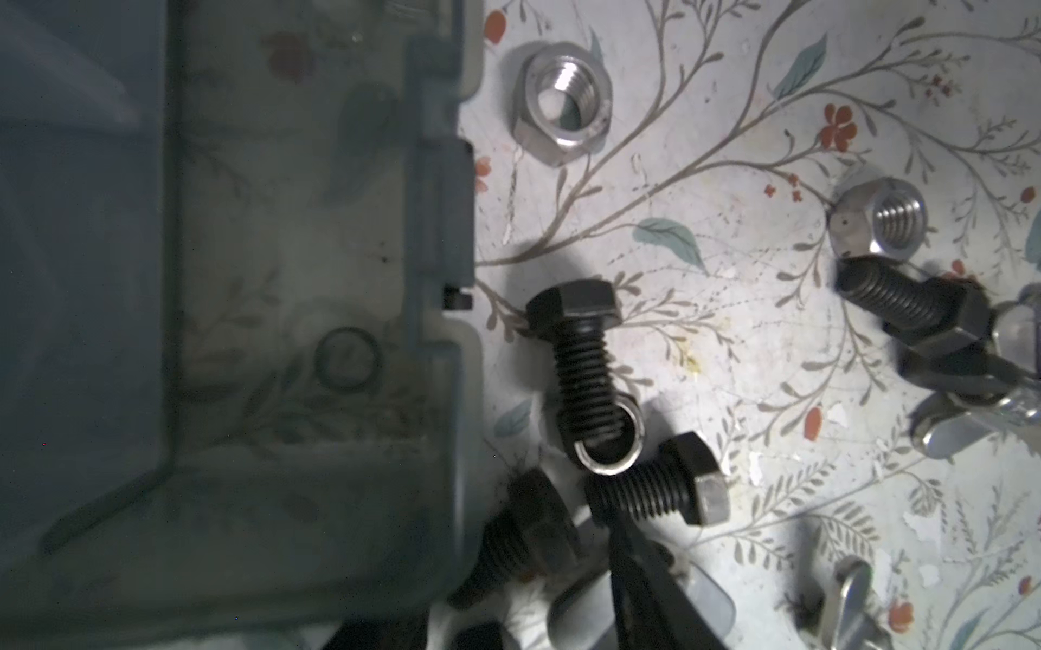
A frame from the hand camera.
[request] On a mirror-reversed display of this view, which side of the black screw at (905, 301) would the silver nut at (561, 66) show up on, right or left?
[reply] right
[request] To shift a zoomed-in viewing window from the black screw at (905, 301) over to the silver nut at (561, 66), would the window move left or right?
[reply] left
